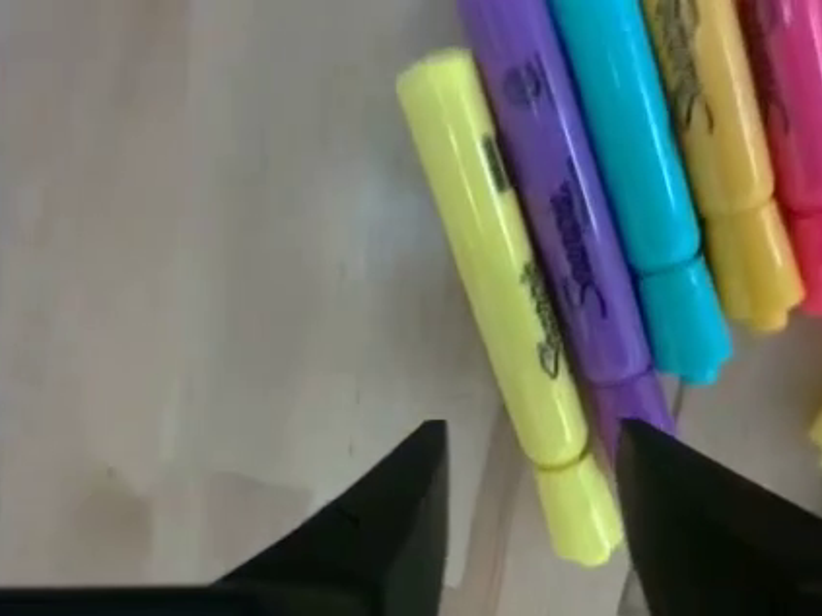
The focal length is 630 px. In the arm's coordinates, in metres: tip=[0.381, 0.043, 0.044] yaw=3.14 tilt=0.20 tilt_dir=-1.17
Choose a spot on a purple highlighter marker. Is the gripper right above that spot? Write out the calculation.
Purple highlighter marker: pixel (568, 214)
Spot straight below the gripper: (541, 400)
Offset right in the picture ≈ 0.005 m
Offset up in the picture ≈ 0.041 m
Picture right, in the arm's axes = (cos(yaw), sin(yaw)) = (cos(3.14), sin(3.14)) = (-1.000, 0.002)
Picture up, in the arm's axes = (-sin(yaw), cos(yaw)) = (-0.002, -1.000)
Move = offset right · picture right + offset up · picture up = 0.005 · (-1.000, 0.002) + 0.041 · (-0.002, -1.000) = (-0.005, -0.041) m
Target = tip + move = (0.381, 0.043) + (-0.005, -0.041) = (0.376, 0.002) m
Distance to move = √((-0.005)² + (-0.041)²) = 0.041 m
Lined up (within 0.02 m)? 0.041 ≥ 0.02, so no
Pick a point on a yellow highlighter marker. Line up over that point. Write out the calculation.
Yellow highlighter marker: pixel (508, 302)
Spot straight below the gripper: (541, 400)
Offset right in the picture ≈ -0.007 m
Offset up in the picture ≈ 0.022 m
Picture right, in the arm's axes = (cos(yaw), sin(yaw)) = (cos(3.14), sin(3.14)) = (-1.000, 0.002)
Picture up, in the arm's axes = (-sin(yaw), cos(yaw)) = (-0.002, -1.000)
Move = offset right · picture right + offset up · picture up = -0.007 · (-1.000, 0.002) + 0.022 · (-0.002, -1.000) = (0.007, -0.022) m
Target = tip + move = (0.381, 0.043) + (0.007, -0.022) = (0.388, 0.021) m
Distance to move = √(0.007² + (-0.022)²) = 0.023 m
Already lined up (within 0.02 m)? 0.023 ≥ 0.02, so no
